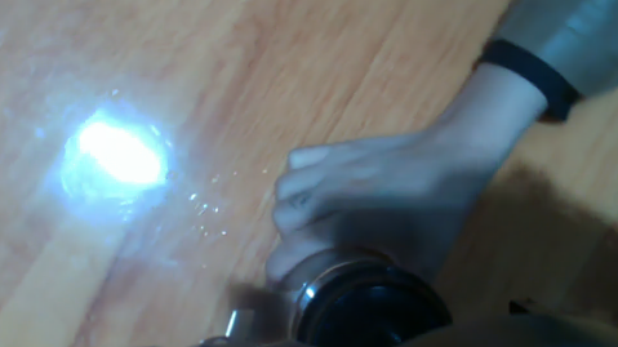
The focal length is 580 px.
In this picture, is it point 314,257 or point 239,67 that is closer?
point 314,257

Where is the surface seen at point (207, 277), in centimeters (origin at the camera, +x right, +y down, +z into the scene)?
(-5.9, 6.0, 33.3)

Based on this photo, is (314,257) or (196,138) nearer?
(314,257)

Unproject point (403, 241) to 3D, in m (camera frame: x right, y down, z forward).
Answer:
(0.050, 0.036, 0.311)

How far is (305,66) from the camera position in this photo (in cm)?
34.7

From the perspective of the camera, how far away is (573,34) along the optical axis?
30.9 centimetres

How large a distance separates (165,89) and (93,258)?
104mm

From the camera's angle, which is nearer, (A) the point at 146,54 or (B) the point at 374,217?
(B) the point at 374,217

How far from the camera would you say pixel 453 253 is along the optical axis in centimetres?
35.8

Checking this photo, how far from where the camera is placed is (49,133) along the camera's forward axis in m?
0.321

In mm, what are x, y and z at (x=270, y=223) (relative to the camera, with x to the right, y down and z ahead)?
(-23, 29, 340)

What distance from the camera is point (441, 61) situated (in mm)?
361

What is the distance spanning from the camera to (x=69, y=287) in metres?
0.320

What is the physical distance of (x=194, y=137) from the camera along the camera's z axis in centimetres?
33.4

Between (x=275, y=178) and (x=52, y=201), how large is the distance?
0.126m

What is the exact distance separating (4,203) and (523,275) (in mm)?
307

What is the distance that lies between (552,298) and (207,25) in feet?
0.876

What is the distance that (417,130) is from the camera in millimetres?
357

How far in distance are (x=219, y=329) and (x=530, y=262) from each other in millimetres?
193

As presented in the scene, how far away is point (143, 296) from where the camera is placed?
1.071 feet
